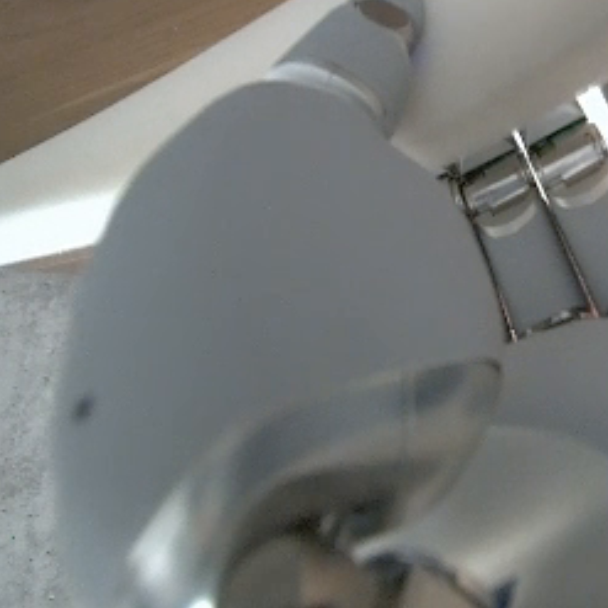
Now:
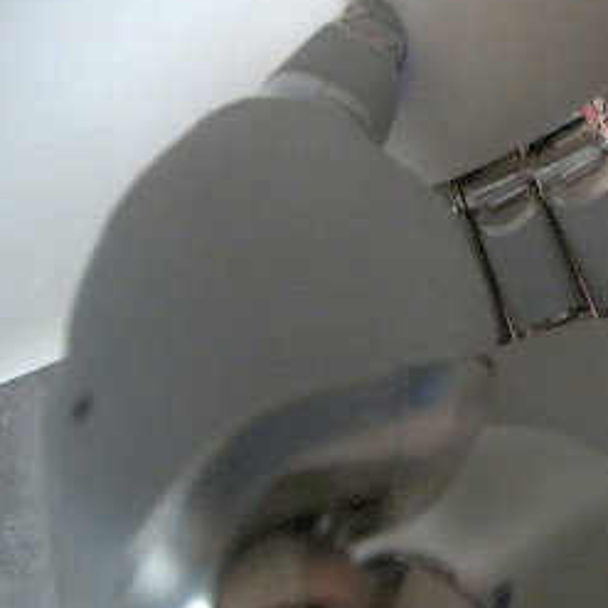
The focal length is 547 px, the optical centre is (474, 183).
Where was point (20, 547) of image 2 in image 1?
out of view
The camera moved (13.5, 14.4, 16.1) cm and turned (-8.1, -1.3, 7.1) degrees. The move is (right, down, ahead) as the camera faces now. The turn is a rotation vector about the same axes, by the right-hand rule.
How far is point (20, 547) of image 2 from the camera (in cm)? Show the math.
Match in image 1: out of view, so can't triangulate
Depth ≈ 79.2 cm
